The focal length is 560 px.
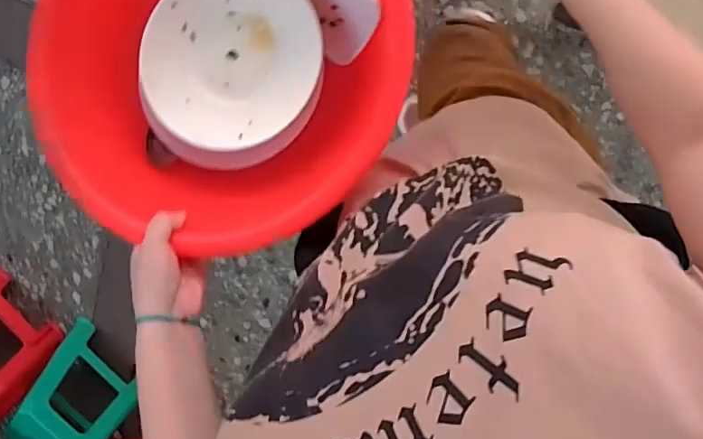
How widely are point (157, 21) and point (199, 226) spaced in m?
0.200

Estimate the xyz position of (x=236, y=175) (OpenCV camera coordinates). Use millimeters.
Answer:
(-115, -43, 545)

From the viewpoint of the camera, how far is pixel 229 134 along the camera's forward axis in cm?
52.2

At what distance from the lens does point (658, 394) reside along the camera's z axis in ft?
0.526

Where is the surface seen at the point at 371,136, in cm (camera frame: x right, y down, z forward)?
(1.6, -6.9, 45.6)

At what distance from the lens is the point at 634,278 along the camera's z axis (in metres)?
0.210

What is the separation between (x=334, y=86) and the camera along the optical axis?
548 mm

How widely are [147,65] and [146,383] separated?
0.286m

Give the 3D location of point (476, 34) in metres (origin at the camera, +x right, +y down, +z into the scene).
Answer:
(0.168, -0.262, 0.740)

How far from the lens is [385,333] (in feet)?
0.802

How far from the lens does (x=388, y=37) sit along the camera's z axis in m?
0.448

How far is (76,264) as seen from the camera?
1658 millimetres

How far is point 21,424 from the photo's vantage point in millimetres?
1432

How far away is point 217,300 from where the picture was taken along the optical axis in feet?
5.195

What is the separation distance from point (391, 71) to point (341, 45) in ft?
0.365
